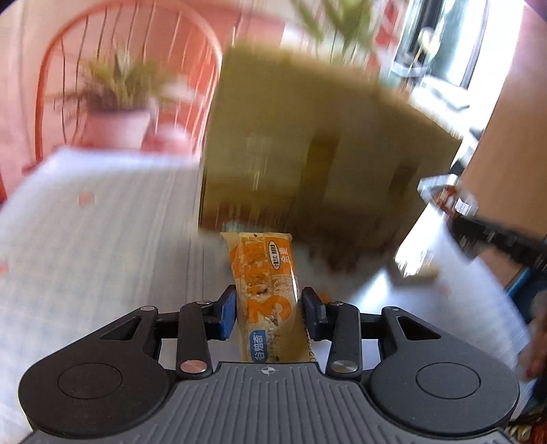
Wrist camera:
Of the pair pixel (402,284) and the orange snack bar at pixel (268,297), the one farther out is pixel (402,284).
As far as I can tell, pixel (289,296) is 13.4cm from the camera.
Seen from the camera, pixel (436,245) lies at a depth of 43.8cm.
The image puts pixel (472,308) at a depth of 31.2cm.
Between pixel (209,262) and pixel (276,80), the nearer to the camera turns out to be pixel (276,80).
